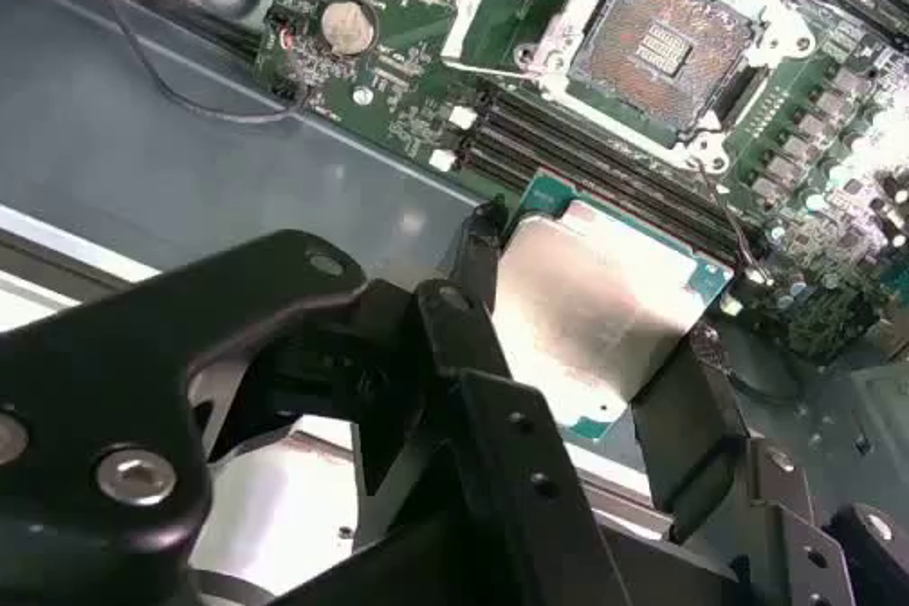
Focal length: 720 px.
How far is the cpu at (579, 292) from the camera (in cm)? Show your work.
True size ~ 4.1 cm
Opposite edges: (512, 237), (662, 362)
Apparent size = sqrt((662 - 512)**2 + (362 - 237)**2) = 195 px
Distance from the camera = focal length * true size / apparent size = 720 * 4.1 / 195 = 15.1 cm
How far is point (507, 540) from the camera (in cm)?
7.1
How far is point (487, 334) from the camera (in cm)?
10.8
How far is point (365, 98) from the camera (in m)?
0.296
